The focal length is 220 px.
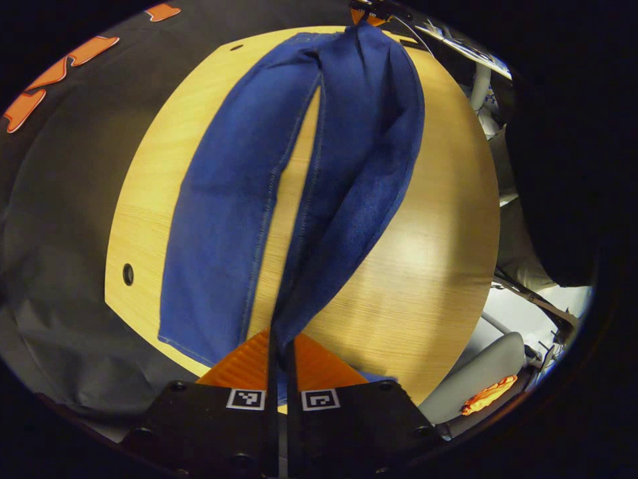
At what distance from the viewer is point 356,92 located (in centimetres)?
12.2

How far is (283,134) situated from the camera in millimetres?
137

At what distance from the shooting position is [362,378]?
0.234ft

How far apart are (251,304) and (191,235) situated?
0.246 feet

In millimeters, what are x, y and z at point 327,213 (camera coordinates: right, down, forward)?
(5, -17, 121)

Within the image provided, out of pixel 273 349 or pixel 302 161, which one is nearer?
pixel 273 349

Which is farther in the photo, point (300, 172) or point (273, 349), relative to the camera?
point (300, 172)

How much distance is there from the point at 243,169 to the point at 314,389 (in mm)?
154

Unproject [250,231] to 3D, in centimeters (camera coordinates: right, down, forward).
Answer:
(-4.4, -0.6, 13.3)

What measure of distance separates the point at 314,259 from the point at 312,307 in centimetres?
3.0

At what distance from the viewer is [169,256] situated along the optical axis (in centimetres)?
14.5

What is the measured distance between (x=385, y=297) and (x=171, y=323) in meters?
0.17

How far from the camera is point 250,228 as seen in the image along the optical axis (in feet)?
0.44

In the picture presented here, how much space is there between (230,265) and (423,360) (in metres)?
0.16

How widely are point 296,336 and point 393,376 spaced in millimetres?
83

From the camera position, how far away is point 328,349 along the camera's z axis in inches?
4.97

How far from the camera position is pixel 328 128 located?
4.99 inches

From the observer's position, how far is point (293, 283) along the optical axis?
12.1cm

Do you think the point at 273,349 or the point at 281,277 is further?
the point at 281,277

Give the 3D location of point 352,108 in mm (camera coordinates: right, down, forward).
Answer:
(29, -103, 122)

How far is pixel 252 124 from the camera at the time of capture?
0.14 metres
